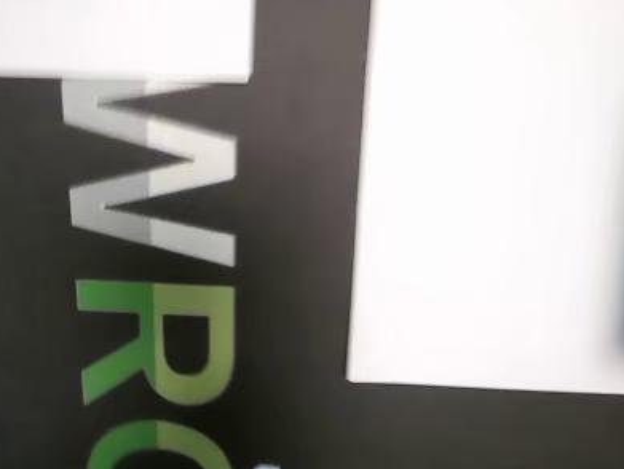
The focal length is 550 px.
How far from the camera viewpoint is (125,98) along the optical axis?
127mm

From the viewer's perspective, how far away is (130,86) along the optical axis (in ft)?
0.415

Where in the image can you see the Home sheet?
(514, 106)

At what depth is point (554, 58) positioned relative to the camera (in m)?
0.125

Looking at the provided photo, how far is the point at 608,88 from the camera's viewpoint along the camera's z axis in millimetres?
126

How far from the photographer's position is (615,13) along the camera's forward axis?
0.400 feet

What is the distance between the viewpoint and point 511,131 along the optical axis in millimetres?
128
